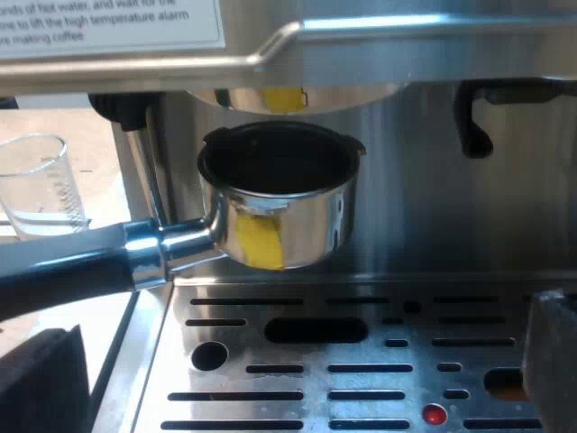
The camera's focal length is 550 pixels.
Question: In this picture, how far from the camera is point x=99, y=377 in millimeters?
Answer: Around 284 millimeters.

Question: Seen from the camera, which is farther off, point x=171, y=59 or point x=520, y=182?
Answer: Probably point x=520, y=182.

Question: Which one is more distant from the lens: point x=39, y=219 or point x=155, y=171?
Answer: I'd go with point x=39, y=219.

Question: What depth would a depth sensor at the camera report for point x=214, y=303 in millimeters?
Answer: About 319 millimeters from the camera.

Question: is the camera less than 200 millimeters away from point x=243, y=114
Yes or no?
Answer: no

